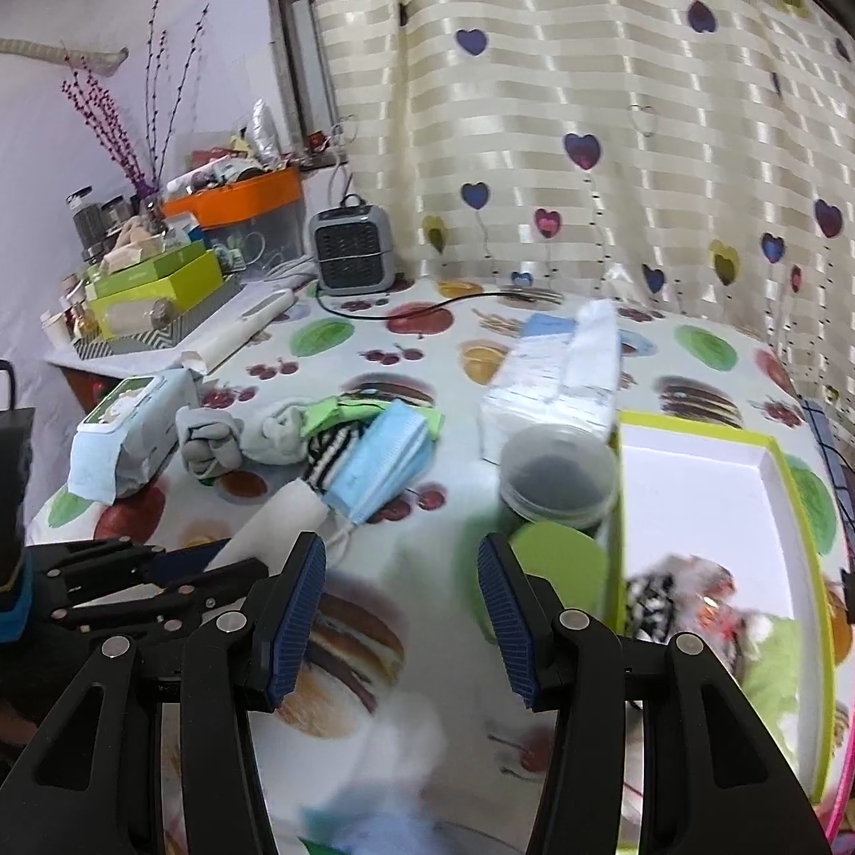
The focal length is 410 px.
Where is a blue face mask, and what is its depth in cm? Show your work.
Position in the image: (394, 449)
Endpoints: (334, 509), (424, 419)
Span in the image = √((424 - 334)² + (509 - 419)²) = 127 px
Real span ≈ 8.4 cm
Distance from the camera = focal length · real span / span in the image = 410 · 8.4 / 127 = 27.1 cm
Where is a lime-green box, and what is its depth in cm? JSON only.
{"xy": [171, 259], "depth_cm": 58.8}
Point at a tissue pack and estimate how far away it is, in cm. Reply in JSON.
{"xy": [124, 440], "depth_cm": 28.9}
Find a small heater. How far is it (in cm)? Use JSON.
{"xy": [351, 239], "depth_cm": 51.8}
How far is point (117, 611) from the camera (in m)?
0.122
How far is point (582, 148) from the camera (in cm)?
46.3
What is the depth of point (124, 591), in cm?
17.9
